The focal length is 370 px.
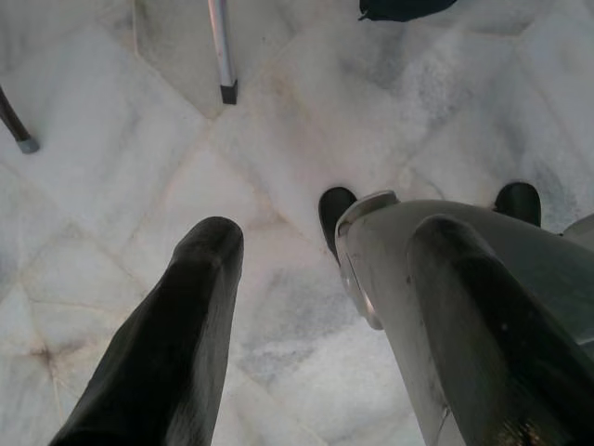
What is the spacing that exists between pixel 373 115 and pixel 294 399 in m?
0.489

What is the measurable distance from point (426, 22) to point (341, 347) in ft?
1.765

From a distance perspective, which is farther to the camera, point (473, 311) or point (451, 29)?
point (451, 29)

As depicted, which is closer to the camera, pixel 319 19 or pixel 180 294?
pixel 180 294

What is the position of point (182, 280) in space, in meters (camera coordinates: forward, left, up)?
(0.070, 0.022, -0.010)

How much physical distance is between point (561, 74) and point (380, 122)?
0.289m

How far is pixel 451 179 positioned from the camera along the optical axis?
0.599 meters

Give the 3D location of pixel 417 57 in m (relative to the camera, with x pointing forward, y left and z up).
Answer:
(0.583, -0.186, 0.262)

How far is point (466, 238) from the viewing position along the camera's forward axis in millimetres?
89

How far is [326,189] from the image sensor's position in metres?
0.604

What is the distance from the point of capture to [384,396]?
24.92 inches

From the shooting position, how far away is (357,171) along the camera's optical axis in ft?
1.971

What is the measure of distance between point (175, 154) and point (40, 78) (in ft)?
0.820

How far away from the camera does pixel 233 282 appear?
0.303ft

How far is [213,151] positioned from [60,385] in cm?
48.5

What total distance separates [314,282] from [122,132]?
1.298 feet

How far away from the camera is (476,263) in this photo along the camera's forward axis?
7.7cm

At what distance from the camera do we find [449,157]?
1.954 ft

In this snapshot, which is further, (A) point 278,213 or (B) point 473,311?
(A) point 278,213

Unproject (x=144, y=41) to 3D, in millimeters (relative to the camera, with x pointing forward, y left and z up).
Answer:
(585, 244, 289)

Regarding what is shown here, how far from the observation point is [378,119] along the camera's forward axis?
0.593 metres
